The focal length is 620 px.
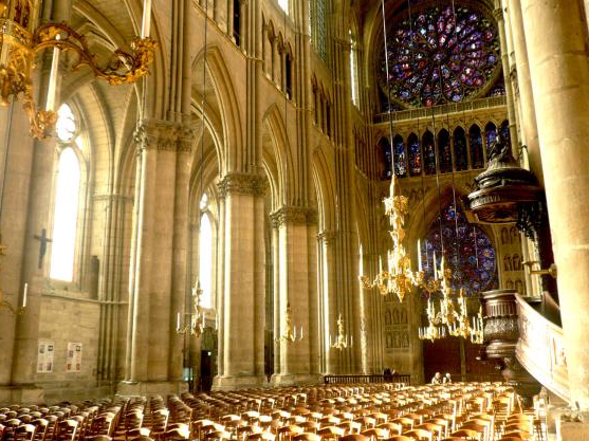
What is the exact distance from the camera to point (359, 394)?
48.8 feet

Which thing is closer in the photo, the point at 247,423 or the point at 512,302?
the point at 247,423

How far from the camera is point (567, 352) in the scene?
5.47 meters

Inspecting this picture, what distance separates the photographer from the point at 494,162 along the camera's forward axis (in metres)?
11.3

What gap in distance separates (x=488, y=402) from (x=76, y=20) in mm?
16314

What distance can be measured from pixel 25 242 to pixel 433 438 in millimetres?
8393

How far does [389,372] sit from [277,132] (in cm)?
1294

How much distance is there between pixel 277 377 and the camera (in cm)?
2289

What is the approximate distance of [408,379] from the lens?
30383 millimetres

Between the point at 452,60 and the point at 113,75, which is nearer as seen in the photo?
the point at 113,75

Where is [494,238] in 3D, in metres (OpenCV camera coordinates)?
(11.02, 0.99, 34.11)

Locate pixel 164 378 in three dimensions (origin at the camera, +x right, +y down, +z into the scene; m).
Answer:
(-3.21, 3.88, 15.33)

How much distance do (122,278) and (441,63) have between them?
76.5ft

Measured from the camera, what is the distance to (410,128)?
117 ft

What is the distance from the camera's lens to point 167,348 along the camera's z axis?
15.5 meters

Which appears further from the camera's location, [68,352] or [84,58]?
[68,352]

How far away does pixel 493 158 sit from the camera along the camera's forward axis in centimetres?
1227

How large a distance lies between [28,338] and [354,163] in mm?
23512

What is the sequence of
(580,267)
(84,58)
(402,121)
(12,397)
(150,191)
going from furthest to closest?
(402,121) → (150,191) → (12,397) → (84,58) → (580,267)

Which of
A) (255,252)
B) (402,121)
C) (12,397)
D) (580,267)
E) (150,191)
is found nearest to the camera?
(580,267)

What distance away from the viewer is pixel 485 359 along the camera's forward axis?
14.4 m

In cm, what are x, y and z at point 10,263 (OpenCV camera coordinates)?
(-507, 77, 1106)

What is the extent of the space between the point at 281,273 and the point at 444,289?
10531 millimetres
